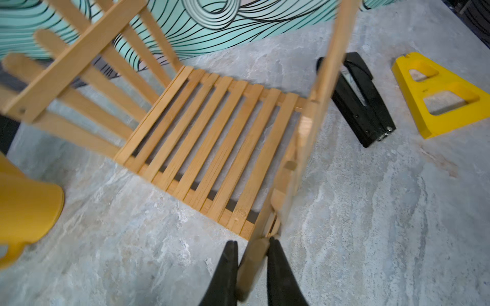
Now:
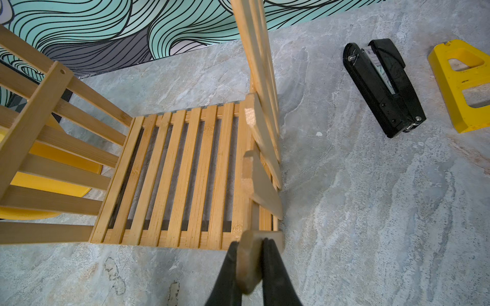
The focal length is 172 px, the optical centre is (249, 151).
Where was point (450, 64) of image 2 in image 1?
[410, 74]
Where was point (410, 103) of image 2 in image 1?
[380, 114]
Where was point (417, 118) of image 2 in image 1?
[388, 129]
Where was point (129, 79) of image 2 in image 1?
[92, 98]
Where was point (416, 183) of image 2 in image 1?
[392, 191]
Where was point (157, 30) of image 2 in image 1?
[122, 44]
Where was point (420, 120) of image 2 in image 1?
[391, 131]
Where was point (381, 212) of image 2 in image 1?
[365, 223]
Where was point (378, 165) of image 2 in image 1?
[357, 176]
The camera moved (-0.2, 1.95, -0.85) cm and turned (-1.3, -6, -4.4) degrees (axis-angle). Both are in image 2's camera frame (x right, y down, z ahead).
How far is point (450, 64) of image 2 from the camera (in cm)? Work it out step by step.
Match in image 1: (410, 74)
Lens distortion: small, but non-square pixels can throw off triangulation
Depth ~ 24.3 cm
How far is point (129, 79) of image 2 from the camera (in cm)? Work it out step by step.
Match in image 1: (92, 98)
Lens distortion: small, but non-square pixels can throw off triangulation
Depth ~ 41.2 cm
